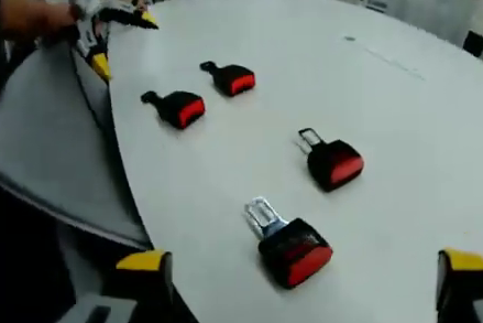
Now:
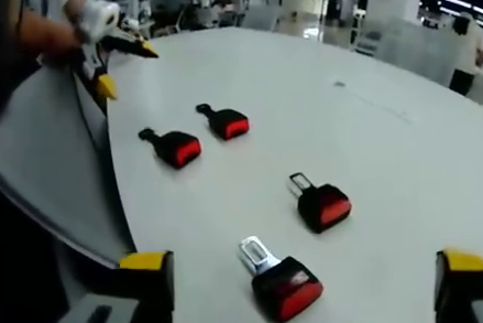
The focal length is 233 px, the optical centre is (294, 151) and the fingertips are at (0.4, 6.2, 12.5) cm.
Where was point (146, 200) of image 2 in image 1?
[148, 163]
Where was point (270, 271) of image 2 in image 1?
[277, 234]
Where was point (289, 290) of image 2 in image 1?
[297, 254]
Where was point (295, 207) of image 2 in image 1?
[304, 164]
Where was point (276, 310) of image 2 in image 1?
[284, 275]
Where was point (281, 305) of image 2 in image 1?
[288, 271]
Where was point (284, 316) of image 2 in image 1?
[292, 282]
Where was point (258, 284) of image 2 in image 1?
[264, 249]
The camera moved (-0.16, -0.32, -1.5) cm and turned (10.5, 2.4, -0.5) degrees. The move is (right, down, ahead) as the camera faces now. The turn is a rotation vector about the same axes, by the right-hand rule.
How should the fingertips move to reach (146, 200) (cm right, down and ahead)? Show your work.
In image 1: (148, 163)
Lens distortion: too large to triangulate
Depth by eye ≈ 25.7 cm
Right of the camera ≈ -19.3 cm
Down from the camera ≈ 6.4 cm
From the fingertips = (right, down, depth) − fingertips = (-19.3, 6.4, 25.7) − (0.4, 6.2, 12.5) = (-19.7, 0.2, 13.2) cm
Between the fingers? no
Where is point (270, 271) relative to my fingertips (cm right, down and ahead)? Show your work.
In image 1: (277, 234)
Lens distortion: too large to triangulate
Depth by eye ≈ 18.4 cm
Right of the camera ≈ -2.1 cm
Down from the camera ≈ 10.5 cm
From the fingertips = (right, down, depth) − fingertips = (-2.1, 10.5, 18.4) − (0.4, 6.2, 12.5) = (-2.5, 4.3, 5.9) cm
Between the fingers? no
